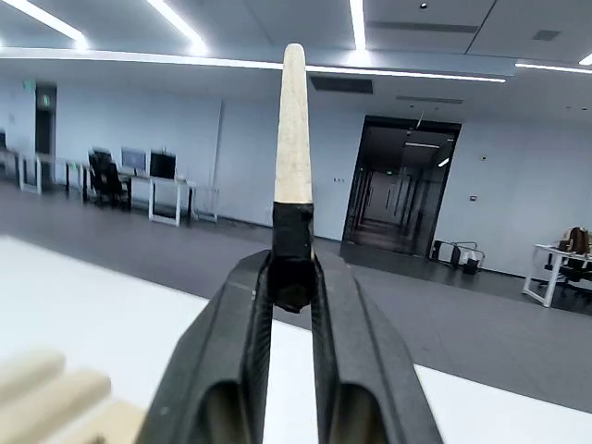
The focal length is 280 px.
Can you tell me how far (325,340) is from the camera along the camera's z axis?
0.061 metres

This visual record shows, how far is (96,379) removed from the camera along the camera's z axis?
0.263 meters

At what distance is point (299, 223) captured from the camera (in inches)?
3.70

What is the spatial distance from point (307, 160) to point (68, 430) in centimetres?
28.0

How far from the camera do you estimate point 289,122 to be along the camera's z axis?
112 millimetres

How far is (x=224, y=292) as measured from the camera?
0.072 meters

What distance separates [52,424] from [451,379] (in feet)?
1.448

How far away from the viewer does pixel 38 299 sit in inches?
15.98

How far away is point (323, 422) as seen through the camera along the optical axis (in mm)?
62

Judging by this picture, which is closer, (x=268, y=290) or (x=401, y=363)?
(x=401, y=363)

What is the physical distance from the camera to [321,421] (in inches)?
2.53

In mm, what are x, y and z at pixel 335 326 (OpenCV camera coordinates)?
(9, 20, 62)

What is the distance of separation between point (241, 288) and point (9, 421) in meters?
0.268

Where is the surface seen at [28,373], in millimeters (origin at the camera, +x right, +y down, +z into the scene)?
(-243, 123, 252)

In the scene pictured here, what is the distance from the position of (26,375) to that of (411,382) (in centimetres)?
34.3

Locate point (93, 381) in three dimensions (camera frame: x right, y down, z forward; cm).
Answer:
(-18.6, 13.3, 26.0)

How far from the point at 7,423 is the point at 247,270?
265 mm

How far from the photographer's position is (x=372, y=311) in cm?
6.7

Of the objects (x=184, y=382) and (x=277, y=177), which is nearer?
(x=184, y=382)
